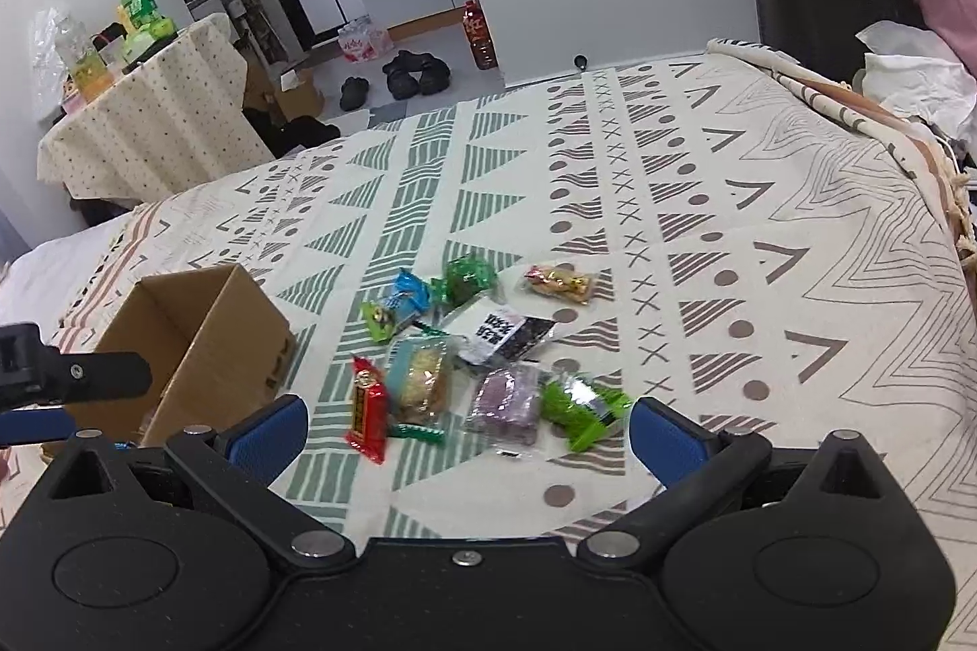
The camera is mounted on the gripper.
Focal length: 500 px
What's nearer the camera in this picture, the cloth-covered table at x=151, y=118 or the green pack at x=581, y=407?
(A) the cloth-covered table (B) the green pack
(B) the green pack
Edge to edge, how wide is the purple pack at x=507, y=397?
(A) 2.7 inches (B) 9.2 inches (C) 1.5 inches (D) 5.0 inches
(C) 1.5 inches
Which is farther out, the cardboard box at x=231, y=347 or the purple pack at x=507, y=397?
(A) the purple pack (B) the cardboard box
(B) the cardboard box
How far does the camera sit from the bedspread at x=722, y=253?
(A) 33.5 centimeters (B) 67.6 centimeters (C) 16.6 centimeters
(A) 33.5 centimeters
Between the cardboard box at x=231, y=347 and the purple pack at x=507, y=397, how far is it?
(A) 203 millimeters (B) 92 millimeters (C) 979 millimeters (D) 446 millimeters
(A) 203 millimeters
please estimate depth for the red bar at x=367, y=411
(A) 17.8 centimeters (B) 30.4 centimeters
(B) 30.4 centimeters
